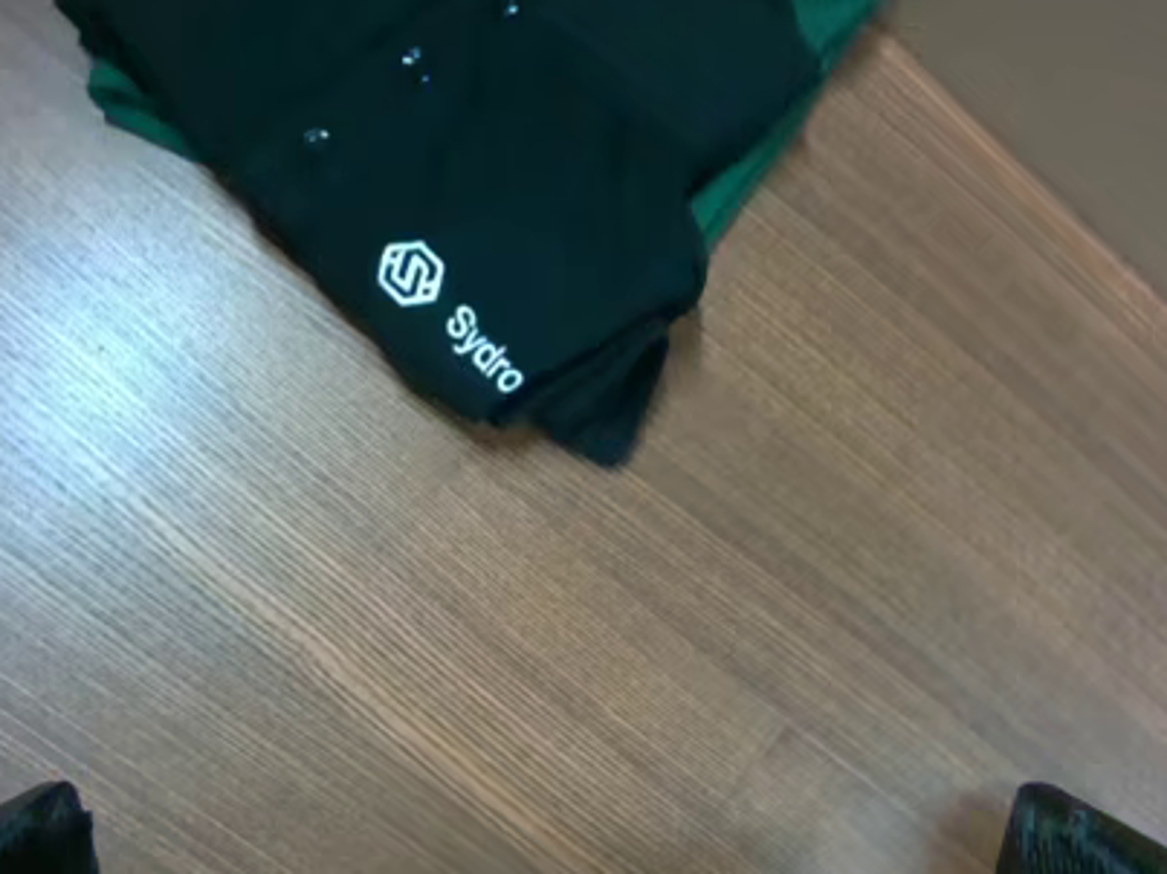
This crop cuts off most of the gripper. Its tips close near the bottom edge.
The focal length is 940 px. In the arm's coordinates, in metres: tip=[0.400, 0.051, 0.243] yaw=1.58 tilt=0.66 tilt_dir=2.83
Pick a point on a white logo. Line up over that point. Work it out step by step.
White logo: pixel (412, 273)
Going straight down, the gripper lands at: (389, 704)
Error right in the image ≈ 0.000 m
Error up in the image ≈ 0.148 m
Image right, in the arm's axes = (cos(yaw), sin(yaw)) = (cos(1.58), sin(1.58)) = (-0.009, 1.000)
Image up, in the arm's axes = (-sin(yaw), cos(yaw)) = (-1.000, -0.009)
Move = error right · image right + error up · image up = 0.000 · (-0.009, 1.000) + 0.148 · (-1.000, -0.009) = (-0.148, -0.001) m
New position = tip + move = (0.400, 0.051) + (-0.148, -0.001) = (0.252, 0.050) m
Length of the move = √((-0.148)² + (-0.001)²) = 0.148 m
Lined up to begin with (within 0.02 m)? 0.148 ≥ 0.02, so no
